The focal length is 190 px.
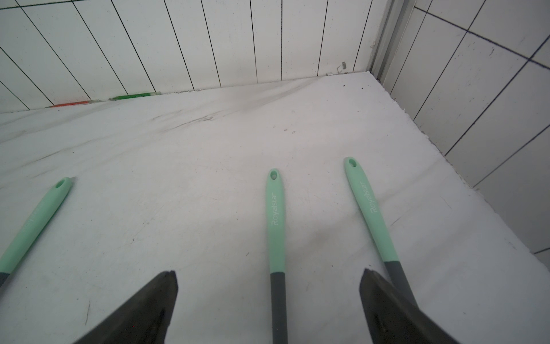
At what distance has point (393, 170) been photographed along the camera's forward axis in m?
0.227

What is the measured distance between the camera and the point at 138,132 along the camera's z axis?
0.302m

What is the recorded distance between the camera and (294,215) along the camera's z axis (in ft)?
0.656

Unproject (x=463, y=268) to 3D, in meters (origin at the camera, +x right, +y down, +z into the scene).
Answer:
(0.164, 0.075, 0.160)

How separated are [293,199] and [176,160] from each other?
16.4cm

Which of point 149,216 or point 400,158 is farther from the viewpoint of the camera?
point 400,158

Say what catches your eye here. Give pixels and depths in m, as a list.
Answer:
- mint-and-grey spatula handle [275, 226]: 0.185 m

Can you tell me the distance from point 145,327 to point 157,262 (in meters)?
0.119

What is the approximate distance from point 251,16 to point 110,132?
0.958ft

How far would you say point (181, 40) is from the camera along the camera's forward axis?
340mm

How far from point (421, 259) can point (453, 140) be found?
20.3 cm

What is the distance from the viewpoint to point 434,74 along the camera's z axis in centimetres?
29.0

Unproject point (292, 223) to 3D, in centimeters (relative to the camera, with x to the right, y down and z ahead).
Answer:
(2.5, 4.9, 19.5)

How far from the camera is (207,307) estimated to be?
0.156 meters

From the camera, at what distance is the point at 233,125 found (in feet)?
0.976

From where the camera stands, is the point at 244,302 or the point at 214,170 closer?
the point at 244,302

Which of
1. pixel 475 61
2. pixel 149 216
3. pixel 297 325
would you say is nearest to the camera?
pixel 297 325

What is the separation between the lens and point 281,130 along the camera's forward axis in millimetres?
284
